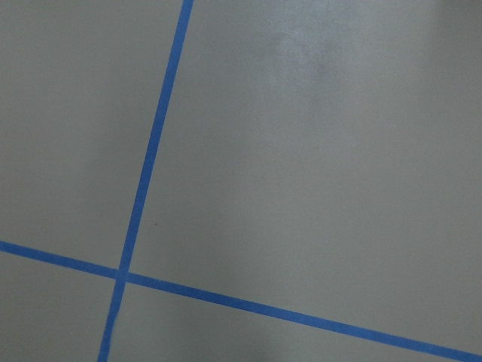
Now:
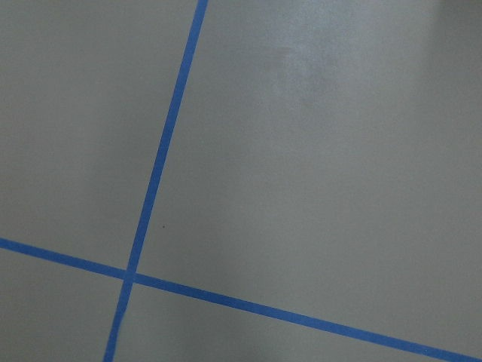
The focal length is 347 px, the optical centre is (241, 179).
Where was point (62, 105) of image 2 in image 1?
[48, 99]
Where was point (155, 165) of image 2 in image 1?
[146, 160]
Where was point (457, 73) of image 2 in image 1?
[464, 57]
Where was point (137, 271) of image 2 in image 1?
[130, 271]
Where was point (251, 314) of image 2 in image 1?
[249, 314]
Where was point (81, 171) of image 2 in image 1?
[69, 168]
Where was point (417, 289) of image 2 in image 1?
[422, 285]
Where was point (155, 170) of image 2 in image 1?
[146, 165]
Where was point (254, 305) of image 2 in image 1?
[251, 304]
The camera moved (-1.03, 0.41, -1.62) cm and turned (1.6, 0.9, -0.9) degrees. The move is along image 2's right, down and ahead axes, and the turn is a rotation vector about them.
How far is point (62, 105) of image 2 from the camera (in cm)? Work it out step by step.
Match in image 1: (48, 99)
Lens distortion: small
Corrected for the turn = (48, 99) rotated by (-1.6, -0.9, 0.9) degrees = (43, 105)
Shift in x = 43 − 62 = -19 px
Pixels from centre = 43 − 241 = -198 px
Depth = (focal length × move right − pixels from centre × move ahead) ÷ shift = (347 × (-1.03) − (-198) × (-1.62)) ÷ (-19) = (-357.41 − 320.76) ÷ (-19) = -678.17 ÷ (-19) = 35.7 cm
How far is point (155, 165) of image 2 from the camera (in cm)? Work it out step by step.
Match in image 1: (146, 160)
Lens distortion: small
Corrected for the turn = (146, 160) rotated by (-1.6, -0.9, 0.9) degrees = (140, 168)
Shift in x = 140 − 155 = -15 px
Pixels from centre = 140 − 241 = -101 px
Depth = (focal length × move right − pixels from centre × move ahead) ÷ shift = (347 × (-1.03) − (-101) × (-1.62)) ÷ (-15) = (-357.41 − 163.62) ÷ (-15) = -521.03 ÷ (-15) = 34.7 cm
